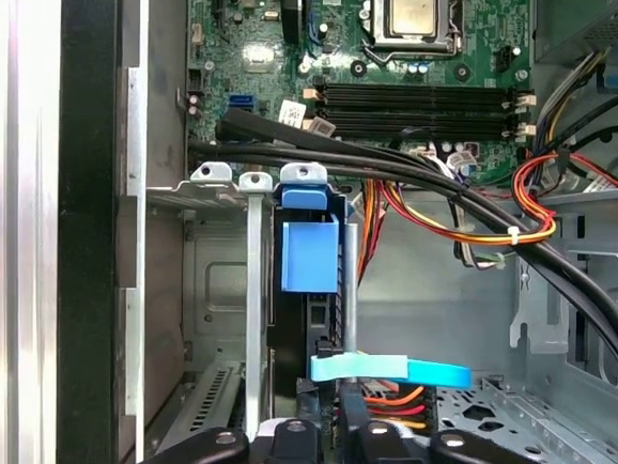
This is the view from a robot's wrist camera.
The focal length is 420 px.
<question>what is distance of the surface at [92, 292] to the camera
Answer in a sentence.</question>
<answer>It's about 13.7cm away.</answer>
<question>Find the depth of the surface at [13, 253]. Tell me briefly.</question>
<answer>About 30.7cm from the camera.</answer>
<question>Say the depth of the surface at [207, 446]. Tell me briefly.</question>
<answer>Approximately 9.8cm.</answer>
<question>Note to self: check how much farther the surface at [323, 27] is from the camera than the surface at [274, 251]. Answer in a sentence.</question>
<answer>It's 12.7cm deeper.</answer>
<question>From where this photo was taken, how far away is the surface at [139, 90]? Tell me briefly.</question>
<answer>14.5cm, roughly.</answer>
<question>How far off is the surface at [60, 458] from whoever took this picture? Tell me briefly.</question>
<answer>13.6cm.</answer>
<question>Report the point-to-point distance between the surface at [323, 27] and the surface at [92, 292]. Tell me briefly.</question>
<answer>About 23.6cm apart.</answer>
